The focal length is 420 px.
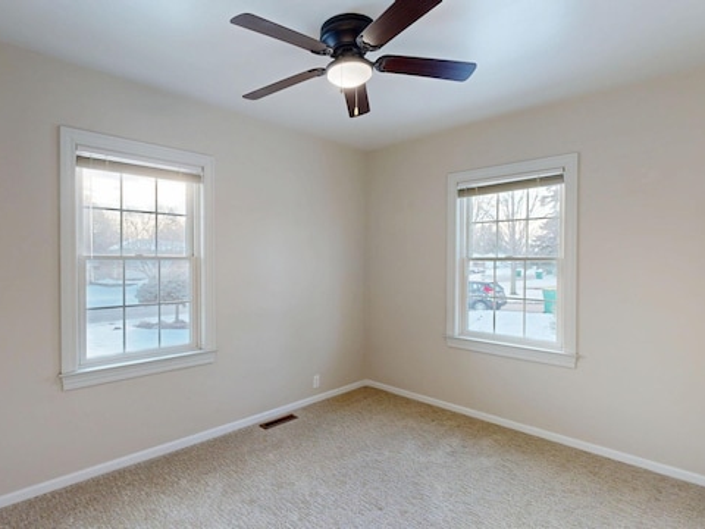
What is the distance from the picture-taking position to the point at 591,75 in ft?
9.47

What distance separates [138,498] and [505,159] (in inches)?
143

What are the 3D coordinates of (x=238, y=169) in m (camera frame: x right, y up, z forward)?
(-0.96, 0.79, 3.40)

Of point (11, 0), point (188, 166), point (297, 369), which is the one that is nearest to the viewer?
point (11, 0)

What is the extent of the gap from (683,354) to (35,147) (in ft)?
13.9

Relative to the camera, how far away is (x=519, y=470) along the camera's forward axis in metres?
2.90

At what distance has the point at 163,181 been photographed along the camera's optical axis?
2.96 m

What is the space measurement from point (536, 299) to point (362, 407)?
5.97 ft

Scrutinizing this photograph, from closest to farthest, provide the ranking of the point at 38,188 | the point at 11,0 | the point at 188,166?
1. the point at 11,0
2. the point at 38,188
3. the point at 188,166

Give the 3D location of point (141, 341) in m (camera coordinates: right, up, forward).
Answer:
(-1.53, -0.56, 2.87)

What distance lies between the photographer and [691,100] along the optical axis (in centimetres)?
286

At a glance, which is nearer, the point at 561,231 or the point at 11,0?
the point at 11,0

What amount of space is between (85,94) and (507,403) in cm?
392

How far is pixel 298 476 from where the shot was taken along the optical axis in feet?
8.77

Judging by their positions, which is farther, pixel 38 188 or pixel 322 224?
pixel 322 224

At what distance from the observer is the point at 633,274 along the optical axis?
3.06 metres

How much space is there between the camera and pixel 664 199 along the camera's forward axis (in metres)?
2.95

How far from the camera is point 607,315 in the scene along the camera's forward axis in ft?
10.4

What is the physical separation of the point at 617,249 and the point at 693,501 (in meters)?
1.58

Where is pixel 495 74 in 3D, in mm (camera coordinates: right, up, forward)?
(915, 1237, 2809)

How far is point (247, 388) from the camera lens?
3.48 m

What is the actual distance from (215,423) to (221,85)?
256 centimetres

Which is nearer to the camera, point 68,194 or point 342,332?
point 68,194
